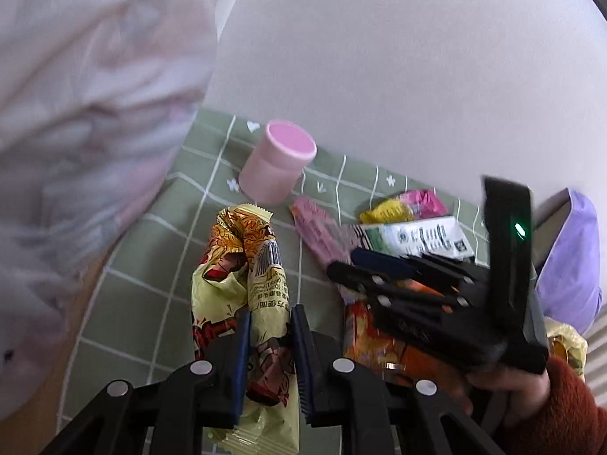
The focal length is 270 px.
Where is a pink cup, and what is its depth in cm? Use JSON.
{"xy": [272, 168], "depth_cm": 22.7}
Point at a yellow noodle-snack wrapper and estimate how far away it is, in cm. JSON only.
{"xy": [241, 270], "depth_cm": 13.8}
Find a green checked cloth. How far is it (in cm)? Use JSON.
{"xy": [135, 336], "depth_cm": 14.6}
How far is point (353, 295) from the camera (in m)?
0.226
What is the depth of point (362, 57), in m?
0.217
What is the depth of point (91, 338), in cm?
13.1
